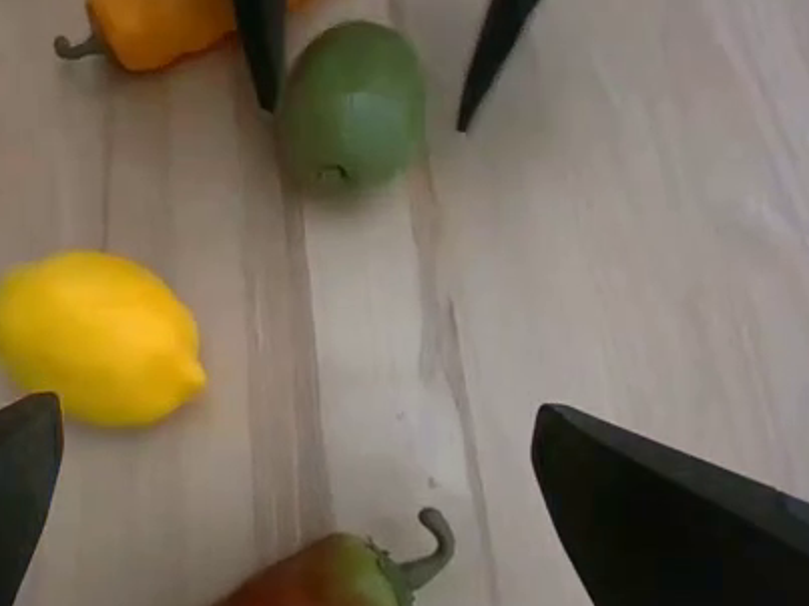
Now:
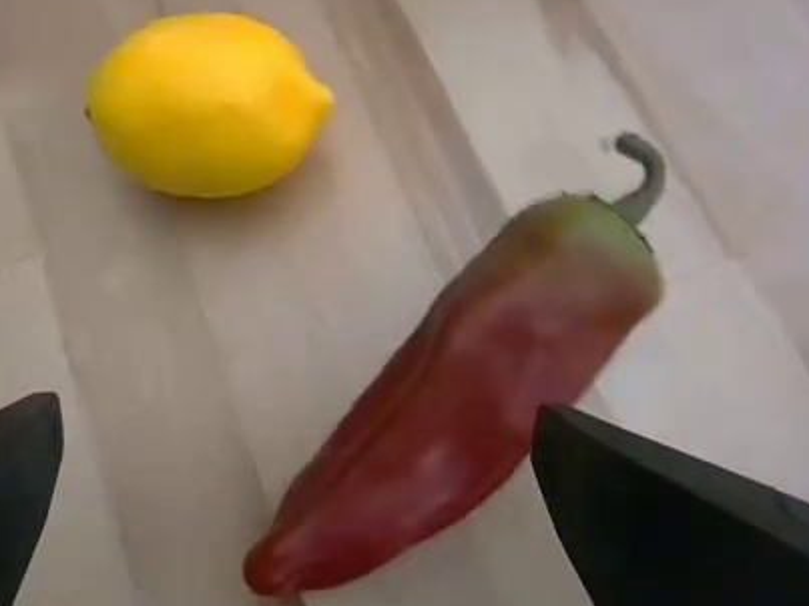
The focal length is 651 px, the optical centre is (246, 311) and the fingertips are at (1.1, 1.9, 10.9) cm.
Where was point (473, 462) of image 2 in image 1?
out of view
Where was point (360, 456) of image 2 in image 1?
out of view
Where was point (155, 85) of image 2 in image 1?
[45, 327]
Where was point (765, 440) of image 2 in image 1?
out of view
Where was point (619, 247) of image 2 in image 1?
out of view
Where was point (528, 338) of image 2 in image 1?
out of view
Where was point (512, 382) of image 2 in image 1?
out of view
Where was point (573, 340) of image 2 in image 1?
out of view
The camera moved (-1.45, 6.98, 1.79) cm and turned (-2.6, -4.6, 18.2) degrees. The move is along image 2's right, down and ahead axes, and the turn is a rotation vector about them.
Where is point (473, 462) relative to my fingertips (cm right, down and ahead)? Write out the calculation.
In image 1: out of view, so can't triangulate
Depth ≈ 14.8 cm
Right of the camera = (x - centre x) * depth / focal length = (473 - 246) * 14.8 / 651 = 5.2 cm
Down from the camera = (y - centre y) * depth / focal length = (462 - 311) * 14.8 / 651 = 3.4 cm
From the fingertips = (right, down, depth) - fingertips = (5.2, 3.4, 14.8) - (1.1, 1.9, 10.9) = (4.1, 1.5, 3.9) cm
Would closing now pinch that exact spot? no
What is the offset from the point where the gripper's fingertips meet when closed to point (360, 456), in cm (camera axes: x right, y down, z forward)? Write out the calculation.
In image 1: out of view, so can't triangulate
Depth ≈ 15.6 cm
Right of the camera = (x - centre x) * depth / focal length = (360 - 246) * 15.6 / 651 = 2.7 cm
Down from the camera = (y - centre y) * depth / focal length = (456 - 311) * 15.6 / 651 = 3.5 cm
From the fingertips = (right, down, depth) - fingertips = (2.7, 3.5, 15.6) - (1.1, 1.9, 10.9) = (1.6, 1.6, 4.7) cm
Would closing now pinch that exact spot? no
